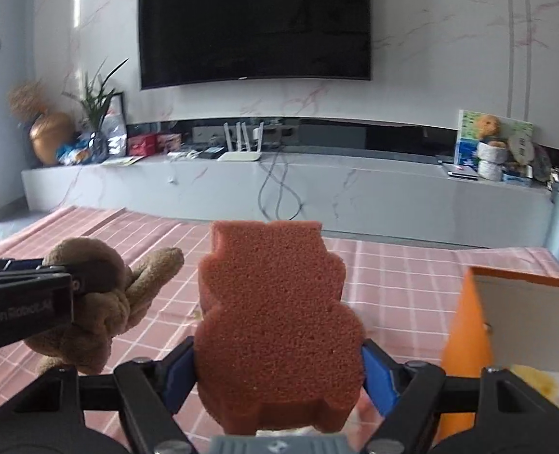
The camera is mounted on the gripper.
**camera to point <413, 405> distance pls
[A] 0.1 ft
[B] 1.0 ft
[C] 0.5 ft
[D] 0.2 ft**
D

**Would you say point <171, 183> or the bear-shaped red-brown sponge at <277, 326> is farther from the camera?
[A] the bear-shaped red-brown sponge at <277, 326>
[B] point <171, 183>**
B

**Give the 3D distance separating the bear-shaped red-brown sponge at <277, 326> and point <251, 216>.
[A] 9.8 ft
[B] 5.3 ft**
B

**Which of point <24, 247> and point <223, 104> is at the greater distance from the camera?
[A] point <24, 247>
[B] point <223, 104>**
B

